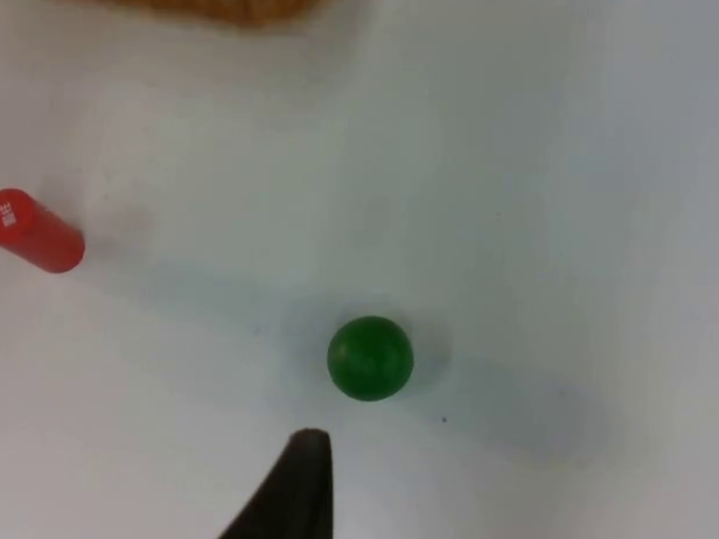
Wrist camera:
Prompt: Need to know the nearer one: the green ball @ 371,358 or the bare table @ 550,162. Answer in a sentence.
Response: Looking at the green ball @ 371,358 and the bare table @ 550,162, what sits nearer the lens is the green ball.

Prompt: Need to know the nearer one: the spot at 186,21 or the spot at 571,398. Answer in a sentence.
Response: Looking at the spot at 186,21 and the spot at 571,398, what sits nearer the lens is the spot at 571,398.

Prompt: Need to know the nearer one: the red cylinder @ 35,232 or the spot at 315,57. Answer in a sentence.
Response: Looking at the red cylinder @ 35,232 and the spot at 315,57, what sits nearer the lens is the red cylinder @ 35,232.

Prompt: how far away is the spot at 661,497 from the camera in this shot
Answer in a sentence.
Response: Seen from the camera, the spot at 661,497 lies at a depth of 361mm.

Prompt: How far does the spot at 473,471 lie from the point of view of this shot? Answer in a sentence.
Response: In this image, the depth of the spot at 473,471 is roughly 367mm.

